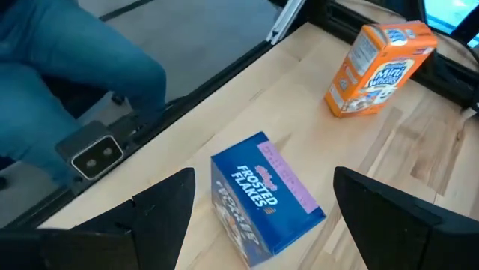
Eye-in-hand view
Q1. Please determine whether the blue box at (268, 211) is within 10 cm of the gripper's fingertips in straight-line distance. (yes/no)
A1. Yes.

Q2. To reach the orange box at (393, 47), does the blue box at (268, 211) need to go left or right, judging by the image?
A2. Right.

Q3. With the blue box at (268, 211) as the reference, is the orange box at (393, 47) down or up on screen?
A3. Up.

Q4. Along the camera's depth axis, is the orange box at (393, 47) farther or closer than the blue box at (268, 211)?
A4. Farther.

